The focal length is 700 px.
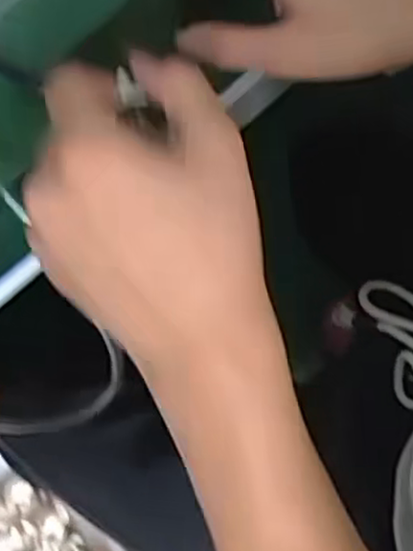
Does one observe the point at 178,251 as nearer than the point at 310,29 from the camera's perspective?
Yes

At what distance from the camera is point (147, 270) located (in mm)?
243

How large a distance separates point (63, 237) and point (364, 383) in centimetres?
37.9

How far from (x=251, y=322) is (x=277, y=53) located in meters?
0.14

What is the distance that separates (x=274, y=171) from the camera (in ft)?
2.60

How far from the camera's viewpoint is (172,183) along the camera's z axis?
0.24m

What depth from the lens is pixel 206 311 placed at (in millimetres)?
247

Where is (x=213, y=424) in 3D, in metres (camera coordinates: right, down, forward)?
(0.002, 0.054, 0.254)

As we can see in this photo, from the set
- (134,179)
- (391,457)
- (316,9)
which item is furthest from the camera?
(391,457)

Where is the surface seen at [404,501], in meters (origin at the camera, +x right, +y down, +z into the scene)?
(0.122, 0.139, 0.439)

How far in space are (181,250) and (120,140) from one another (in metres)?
0.04

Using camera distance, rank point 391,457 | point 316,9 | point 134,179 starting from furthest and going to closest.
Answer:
point 391,457 > point 316,9 > point 134,179

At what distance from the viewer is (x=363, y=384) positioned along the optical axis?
56.4cm

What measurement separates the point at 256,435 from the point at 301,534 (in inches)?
1.46

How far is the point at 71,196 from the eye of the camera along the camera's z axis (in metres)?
0.24

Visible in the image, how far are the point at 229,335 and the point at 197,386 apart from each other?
22 mm

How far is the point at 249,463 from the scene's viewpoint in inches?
9.95

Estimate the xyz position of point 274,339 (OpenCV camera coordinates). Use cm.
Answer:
(2.4, 2.3, 25.4)

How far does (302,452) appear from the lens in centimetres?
25.5

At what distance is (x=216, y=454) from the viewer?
0.26 metres

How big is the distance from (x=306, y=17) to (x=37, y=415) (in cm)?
41.7

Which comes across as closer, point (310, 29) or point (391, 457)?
point (310, 29)

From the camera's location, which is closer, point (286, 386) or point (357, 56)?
point (286, 386)
